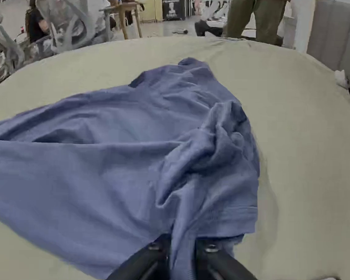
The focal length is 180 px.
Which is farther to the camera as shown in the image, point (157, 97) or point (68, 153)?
point (157, 97)

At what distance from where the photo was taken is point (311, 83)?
39.1 centimetres

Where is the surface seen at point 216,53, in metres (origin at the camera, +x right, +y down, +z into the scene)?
(0.133, -0.296, 0.548)

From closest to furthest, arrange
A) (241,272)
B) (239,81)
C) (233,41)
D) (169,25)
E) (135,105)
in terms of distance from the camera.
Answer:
(241,272) → (135,105) → (239,81) → (233,41) → (169,25)

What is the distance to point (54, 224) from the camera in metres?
0.132

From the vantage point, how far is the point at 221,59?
49.2 centimetres

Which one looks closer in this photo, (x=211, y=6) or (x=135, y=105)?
(x=135, y=105)

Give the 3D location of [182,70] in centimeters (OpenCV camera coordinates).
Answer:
(1.2, -13.4, 32.2)

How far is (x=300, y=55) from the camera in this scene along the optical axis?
2.126 ft

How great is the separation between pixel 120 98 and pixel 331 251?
345 mm

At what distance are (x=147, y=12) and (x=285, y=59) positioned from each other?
22.163ft

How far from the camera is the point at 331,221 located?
0.127m

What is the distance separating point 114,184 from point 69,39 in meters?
1.498

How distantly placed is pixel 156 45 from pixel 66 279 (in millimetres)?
779

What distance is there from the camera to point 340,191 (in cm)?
15.1

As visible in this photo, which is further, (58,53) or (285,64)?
(58,53)

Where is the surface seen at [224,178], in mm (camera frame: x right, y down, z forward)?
(40, 31, 137)

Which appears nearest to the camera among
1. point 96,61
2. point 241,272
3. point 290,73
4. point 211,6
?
point 241,272

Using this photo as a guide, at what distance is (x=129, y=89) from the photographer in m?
0.285

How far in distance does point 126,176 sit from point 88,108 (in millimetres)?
169

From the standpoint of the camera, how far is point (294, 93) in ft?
1.101

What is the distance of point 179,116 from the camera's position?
226 millimetres

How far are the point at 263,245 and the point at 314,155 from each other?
159mm
